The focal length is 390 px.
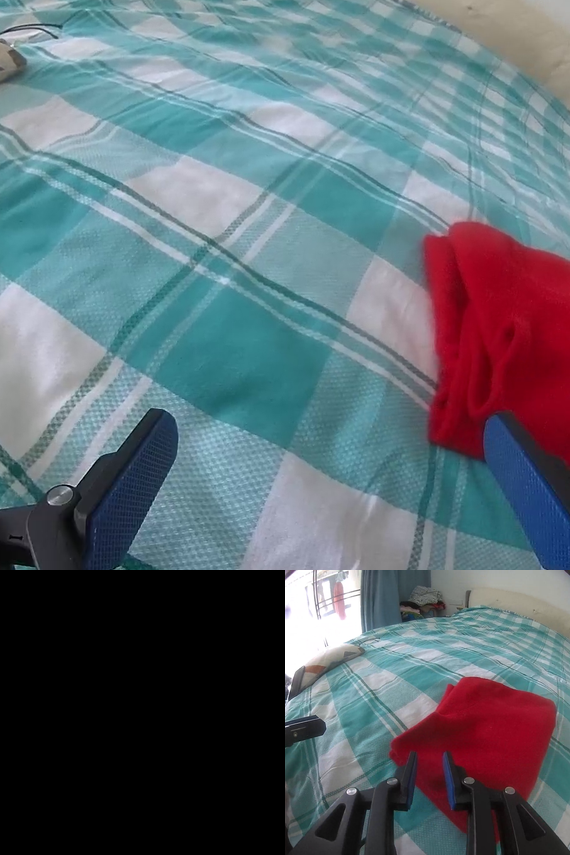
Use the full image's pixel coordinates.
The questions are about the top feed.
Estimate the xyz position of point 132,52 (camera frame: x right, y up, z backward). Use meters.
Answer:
(-0.214, 0.312, -0.428)

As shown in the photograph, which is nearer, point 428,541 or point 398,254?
point 428,541

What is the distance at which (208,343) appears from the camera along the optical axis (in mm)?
188

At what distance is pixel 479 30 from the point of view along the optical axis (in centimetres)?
112.7

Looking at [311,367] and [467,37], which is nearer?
[311,367]

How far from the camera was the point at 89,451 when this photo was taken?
0.134 m

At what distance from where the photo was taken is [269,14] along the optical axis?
954 millimetres

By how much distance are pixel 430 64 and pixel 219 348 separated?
1262 mm

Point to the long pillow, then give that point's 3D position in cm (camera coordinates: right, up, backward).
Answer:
(466, 18), at (65.9, 104.8, -112.1)

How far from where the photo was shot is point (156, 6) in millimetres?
649

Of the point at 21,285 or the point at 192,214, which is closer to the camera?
the point at 21,285

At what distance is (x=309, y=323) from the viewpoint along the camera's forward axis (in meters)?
0.219

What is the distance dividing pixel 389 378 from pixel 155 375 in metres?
0.127

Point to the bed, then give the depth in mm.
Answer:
(220, 238), 242 mm

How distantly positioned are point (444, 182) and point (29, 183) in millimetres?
414

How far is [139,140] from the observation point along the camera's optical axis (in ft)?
0.956

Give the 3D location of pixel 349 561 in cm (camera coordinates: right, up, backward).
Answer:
(2.3, -11.3, -12.8)

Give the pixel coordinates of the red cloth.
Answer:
(522, 339)

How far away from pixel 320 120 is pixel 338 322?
274mm

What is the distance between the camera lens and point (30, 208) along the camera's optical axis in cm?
21.0
